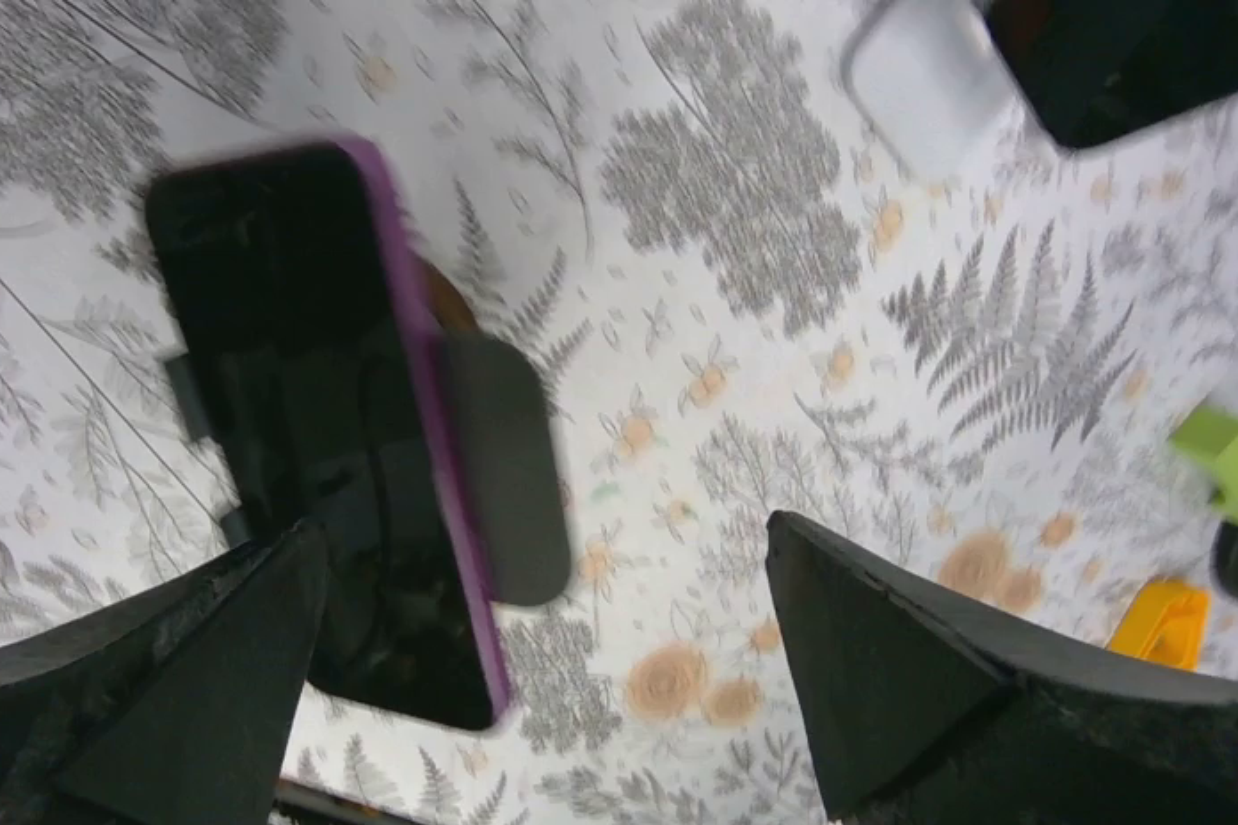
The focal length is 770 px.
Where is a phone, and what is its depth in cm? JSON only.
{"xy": [278, 235], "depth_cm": 15.4}
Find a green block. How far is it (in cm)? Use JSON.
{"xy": [1215, 436], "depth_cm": 38.8}
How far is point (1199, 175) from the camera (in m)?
0.346
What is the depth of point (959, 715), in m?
0.079
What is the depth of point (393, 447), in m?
0.163
